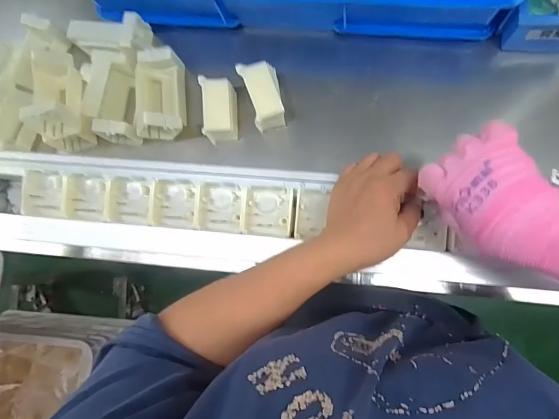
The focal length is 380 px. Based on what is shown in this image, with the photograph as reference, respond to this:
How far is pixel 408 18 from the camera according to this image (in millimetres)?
527

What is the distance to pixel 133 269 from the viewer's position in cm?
132.2

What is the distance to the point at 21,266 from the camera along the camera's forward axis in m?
1.332

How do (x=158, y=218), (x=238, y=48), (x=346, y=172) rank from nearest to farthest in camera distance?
1. (x=346, y=172)
2. (x=158, y=218)
3. (x=238, y=48)

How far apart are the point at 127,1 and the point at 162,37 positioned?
6.5 cm

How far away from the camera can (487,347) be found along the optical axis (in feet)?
0.870

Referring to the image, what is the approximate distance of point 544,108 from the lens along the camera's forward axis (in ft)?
2.087

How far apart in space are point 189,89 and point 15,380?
0.922m

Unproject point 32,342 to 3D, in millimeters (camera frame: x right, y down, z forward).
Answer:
(-628, 341, 1006)

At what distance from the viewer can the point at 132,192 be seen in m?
0.432

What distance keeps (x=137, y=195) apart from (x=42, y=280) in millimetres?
1209

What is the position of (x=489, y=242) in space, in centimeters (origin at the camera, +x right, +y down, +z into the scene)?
(16.0, 2.5, 27.5)

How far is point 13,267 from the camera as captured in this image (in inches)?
50.83

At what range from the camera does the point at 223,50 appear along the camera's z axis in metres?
0.594

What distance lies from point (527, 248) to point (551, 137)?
508 millimetres

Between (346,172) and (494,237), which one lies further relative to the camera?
(346,172)

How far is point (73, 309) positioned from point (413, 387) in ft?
4.979

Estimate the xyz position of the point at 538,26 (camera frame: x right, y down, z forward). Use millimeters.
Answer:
(336, -237, 464)

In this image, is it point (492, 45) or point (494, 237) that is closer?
point (494, 237)

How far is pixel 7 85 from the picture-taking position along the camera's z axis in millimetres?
580

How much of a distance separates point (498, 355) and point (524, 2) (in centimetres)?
42.6

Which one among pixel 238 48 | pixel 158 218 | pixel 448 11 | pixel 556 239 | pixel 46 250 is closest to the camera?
pixel 556 239
